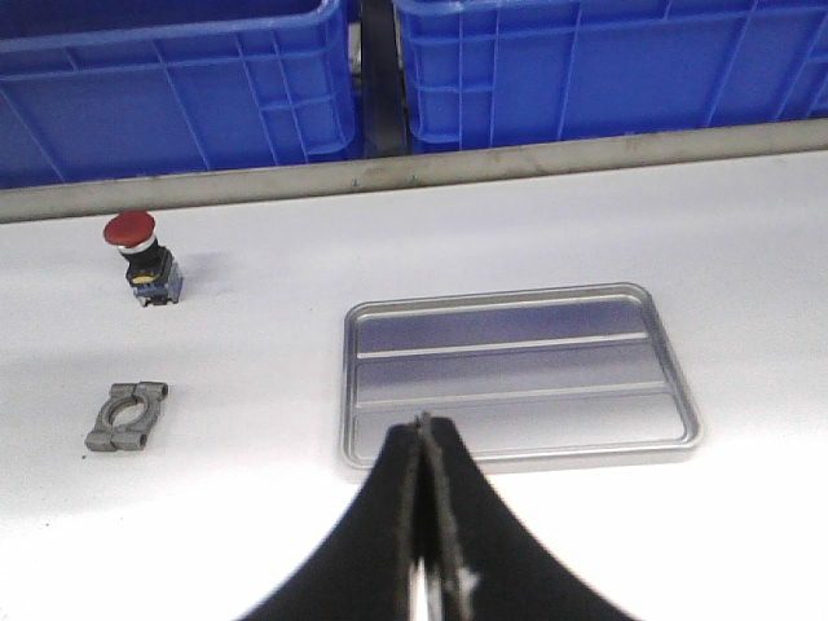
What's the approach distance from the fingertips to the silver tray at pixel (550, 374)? It's 30.4 cm.
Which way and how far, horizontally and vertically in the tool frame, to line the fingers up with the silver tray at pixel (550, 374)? Shift 9.8 cm to the right and 14.0 cm down.
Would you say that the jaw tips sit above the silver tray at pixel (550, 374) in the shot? No.
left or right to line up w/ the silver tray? From what I can see, right.
